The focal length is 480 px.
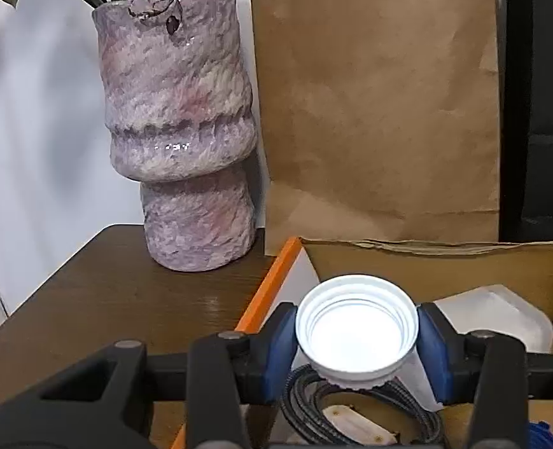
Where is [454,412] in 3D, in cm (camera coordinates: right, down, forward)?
(10.1, 11.3, 25.1)

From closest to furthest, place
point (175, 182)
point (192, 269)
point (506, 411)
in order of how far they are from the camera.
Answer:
point (506, 411) → point (175, 182) → point (192, 269)

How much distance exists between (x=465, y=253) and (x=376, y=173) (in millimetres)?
119

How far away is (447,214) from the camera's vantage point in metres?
0.374

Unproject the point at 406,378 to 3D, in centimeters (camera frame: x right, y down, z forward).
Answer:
(7.3, 9.0, 25.7)

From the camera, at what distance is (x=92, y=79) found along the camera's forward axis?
0.514 meters

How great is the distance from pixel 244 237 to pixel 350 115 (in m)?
0.153

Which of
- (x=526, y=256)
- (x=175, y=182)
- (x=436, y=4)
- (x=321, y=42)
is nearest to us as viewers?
(x=526, y=256)

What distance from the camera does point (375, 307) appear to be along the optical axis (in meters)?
0.148

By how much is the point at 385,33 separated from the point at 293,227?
19.0 centimetres

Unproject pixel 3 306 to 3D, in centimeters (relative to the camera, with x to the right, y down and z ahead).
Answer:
(-52.0, 15.8, 77.9)

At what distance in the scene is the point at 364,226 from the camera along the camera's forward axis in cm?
40.3

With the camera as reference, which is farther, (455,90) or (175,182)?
(175,182)

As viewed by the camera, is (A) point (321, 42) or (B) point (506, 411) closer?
(B) point (506, 411)

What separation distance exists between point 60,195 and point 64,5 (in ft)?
0.826

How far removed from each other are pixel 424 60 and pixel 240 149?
0.167 meters

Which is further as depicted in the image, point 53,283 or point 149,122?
point 53,283

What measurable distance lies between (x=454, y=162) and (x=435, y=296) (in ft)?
0.375

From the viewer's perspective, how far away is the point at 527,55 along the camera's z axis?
0.285 m

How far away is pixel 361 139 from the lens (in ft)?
1.251

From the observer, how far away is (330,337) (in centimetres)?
14.3

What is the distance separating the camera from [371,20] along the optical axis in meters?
0.346

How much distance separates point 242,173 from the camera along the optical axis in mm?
444
